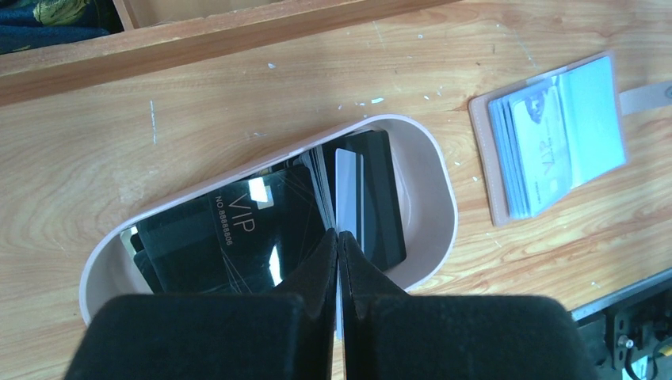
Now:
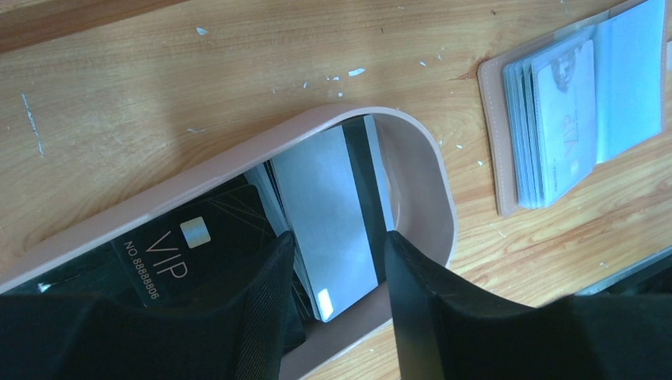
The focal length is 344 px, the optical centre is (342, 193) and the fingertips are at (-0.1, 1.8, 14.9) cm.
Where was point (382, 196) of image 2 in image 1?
[398, 194]
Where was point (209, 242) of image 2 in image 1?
[272, 206]
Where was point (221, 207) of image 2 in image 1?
[283, 180]
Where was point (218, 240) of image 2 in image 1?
[278, 206]
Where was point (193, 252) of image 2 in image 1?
[260, 212]
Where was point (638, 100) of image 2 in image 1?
[601, 135]
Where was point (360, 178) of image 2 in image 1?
[381, 173]
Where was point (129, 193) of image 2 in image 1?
[209, 176]
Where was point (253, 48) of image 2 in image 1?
[305, 79]
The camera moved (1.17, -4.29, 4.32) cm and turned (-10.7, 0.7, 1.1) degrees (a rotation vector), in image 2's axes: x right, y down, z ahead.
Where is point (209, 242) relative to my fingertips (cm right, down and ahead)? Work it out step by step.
Same point in image 1: (272, 206)
Lens distortion: small
With the camera's turn undone = (272, 206) rotated by (10.7, -0.7, -1.1) degrees = (267, 143)
Parallax in y = 143 − 242 = -99 px
Pixels from centre = 143 − 193 = -50 px
Depth = (focal length × move down − pixels from centre × move ahead) / parallax = (344 × (-4.29) − (-50) × 4.32) / (-99) = (-1475.76 − (-216)) / (-99) = -1259.76 / (-99) = 12.7 cm
Right of the camera = (x − centre x) × depth / focal length = (209 − 342) × 12.7 / 344 = -4.9 cm
Down from the camera = (y − centre y) × depth / focal length = (242 − 193) × 12.7 / 344 = 1.8 cm
From the fingertips = (right, down, depth) − fingertips = (-4.9, 1.8, 12.7) − (-0.1, 1.8, 14.9) = (-4.8, 0.0, -2.2) cm
If I closed now, would that point be between the fingertips? maybe
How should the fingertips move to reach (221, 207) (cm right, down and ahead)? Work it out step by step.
Same point in image 1: (283, 180)
Lens distortion: small
With the camera's turn undone = (283, 180) rotated by (10.7, -0.7, -1.1) degrees = (276, 116)
Parallax in y = 116 − 207 = -91 px
Pixels from centre = 116 − 193 = -77 px
Depth = (focal length × move down − pixels from centre × move ahead) / parallax = (344 × (-4.29) − (-77) × 4.32) / (-91) = (-1475.76 − (-332.64)) / (-91) = -1143.12 / (-91) = 12.6 cm
Right of the camera = (x − centre x) × depth / focal length = (221 − 342) × 12.6 / 344 = -4.4 cm
Down from the camera = (y − centre y) × depth / focal length = (207 − 193) × 12.6 / 344 = 0.5 cm
From the fingertips = (right, down, depth) − fingertips = (-4.4, 0.5, 12.6) − (-0.1, 1.8, 14.9) = (-4.3, -1.3, -2.3) cm
If I closed now, would that point be between the fingertips? no
